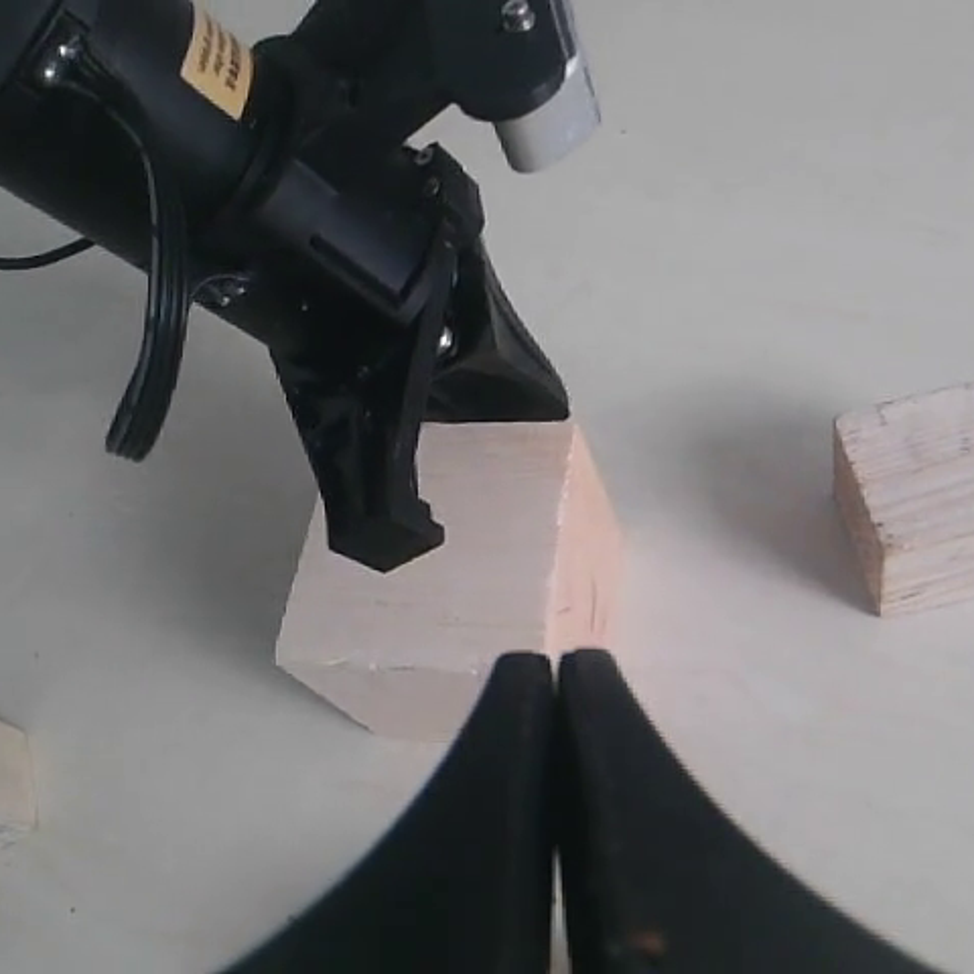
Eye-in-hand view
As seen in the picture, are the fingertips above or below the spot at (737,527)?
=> Below.
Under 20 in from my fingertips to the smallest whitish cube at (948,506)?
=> Yes.
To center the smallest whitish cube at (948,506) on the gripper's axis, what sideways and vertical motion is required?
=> Right by 4.7 in and down by 1.7 in.
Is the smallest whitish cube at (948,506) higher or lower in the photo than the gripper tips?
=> Higher.
